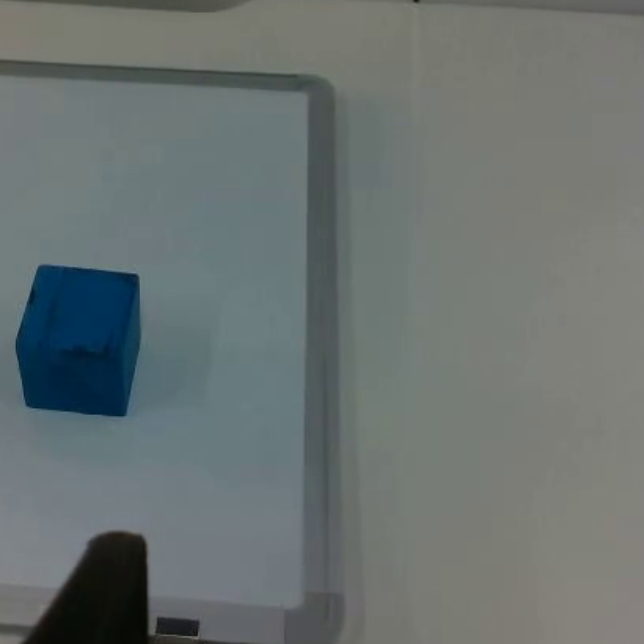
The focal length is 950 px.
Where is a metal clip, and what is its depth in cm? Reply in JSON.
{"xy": [182, 638], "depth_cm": 38.4}
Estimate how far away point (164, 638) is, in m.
0.384
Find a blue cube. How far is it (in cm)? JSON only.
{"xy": [82, 340], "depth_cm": 42.5}
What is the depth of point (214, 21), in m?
0.699
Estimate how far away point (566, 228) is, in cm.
55.3
